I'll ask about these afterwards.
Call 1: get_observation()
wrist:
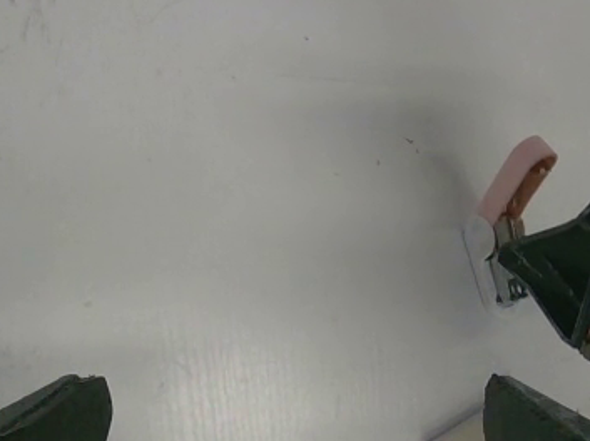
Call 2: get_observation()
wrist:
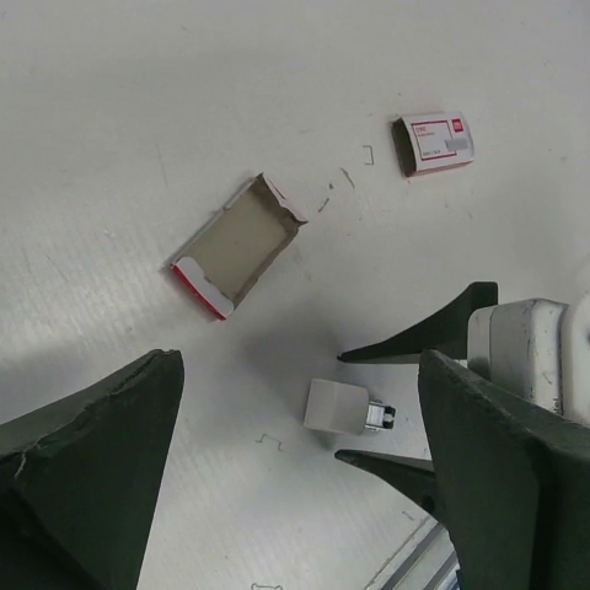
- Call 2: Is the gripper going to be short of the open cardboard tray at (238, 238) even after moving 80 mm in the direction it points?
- yes
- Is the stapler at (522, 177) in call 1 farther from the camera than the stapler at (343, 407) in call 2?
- yes
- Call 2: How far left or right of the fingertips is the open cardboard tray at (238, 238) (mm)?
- 33 mm left
